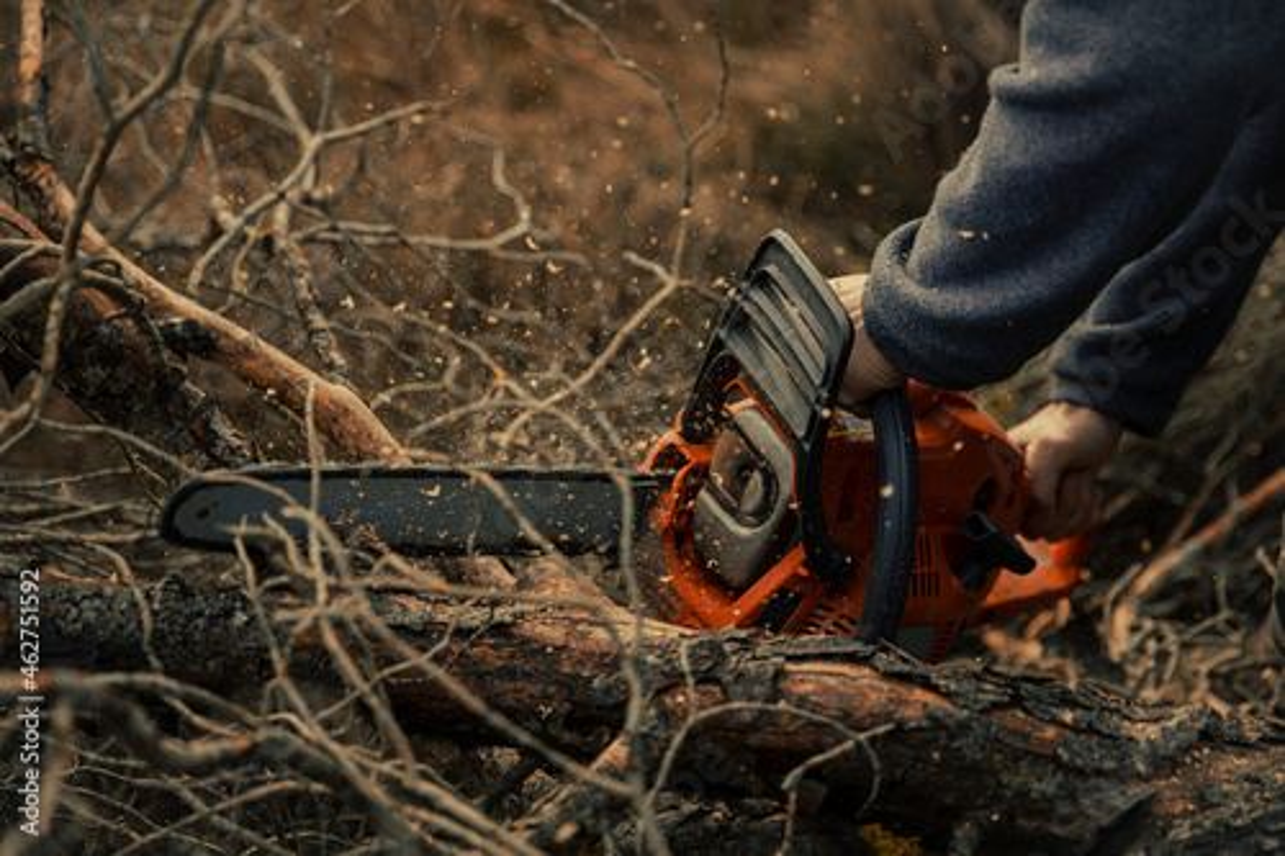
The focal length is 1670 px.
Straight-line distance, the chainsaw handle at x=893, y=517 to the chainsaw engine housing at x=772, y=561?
~12 cm
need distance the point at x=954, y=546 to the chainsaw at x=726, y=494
~20 cm
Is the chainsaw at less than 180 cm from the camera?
yes
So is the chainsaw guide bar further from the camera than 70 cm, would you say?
yes
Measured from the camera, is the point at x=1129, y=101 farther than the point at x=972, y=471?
no
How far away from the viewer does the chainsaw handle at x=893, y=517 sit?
~131 cm
